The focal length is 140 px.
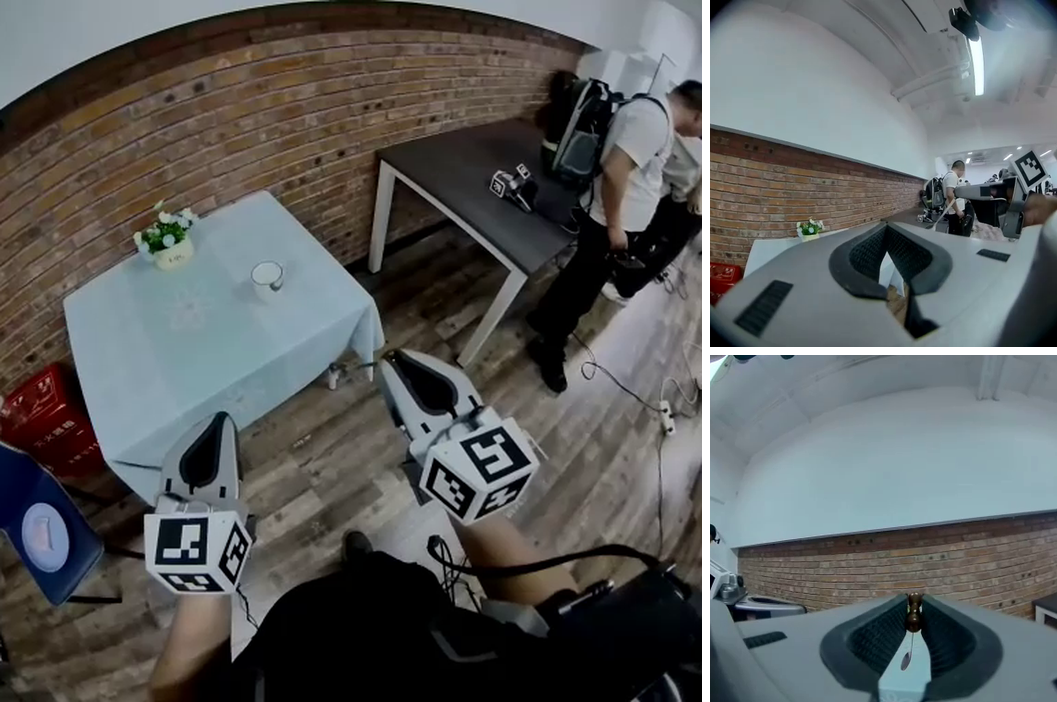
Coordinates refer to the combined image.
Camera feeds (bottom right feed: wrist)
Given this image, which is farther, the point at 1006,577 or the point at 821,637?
the point at 1006,577

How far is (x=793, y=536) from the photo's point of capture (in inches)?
47.09

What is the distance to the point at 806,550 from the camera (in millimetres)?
1298

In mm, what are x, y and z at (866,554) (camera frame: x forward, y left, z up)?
(1090, 139, -200)

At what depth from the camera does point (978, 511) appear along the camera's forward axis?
0.751 m

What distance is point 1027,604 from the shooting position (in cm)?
59.7

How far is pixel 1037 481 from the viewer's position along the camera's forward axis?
0.623 m

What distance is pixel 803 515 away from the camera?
3.947 feet

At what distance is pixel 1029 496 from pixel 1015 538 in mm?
329

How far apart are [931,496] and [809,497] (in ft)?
3.437

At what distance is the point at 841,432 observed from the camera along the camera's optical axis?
130.2 centimetres

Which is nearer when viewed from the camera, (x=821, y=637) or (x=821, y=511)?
(x=821, y=637)

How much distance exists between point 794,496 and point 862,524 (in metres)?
0.836

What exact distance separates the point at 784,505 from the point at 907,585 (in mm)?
1396

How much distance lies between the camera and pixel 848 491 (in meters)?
1.092

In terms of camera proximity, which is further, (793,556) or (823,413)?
(823,413)

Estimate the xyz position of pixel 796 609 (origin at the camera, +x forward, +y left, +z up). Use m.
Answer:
(0.175, 0.128, -0.113)
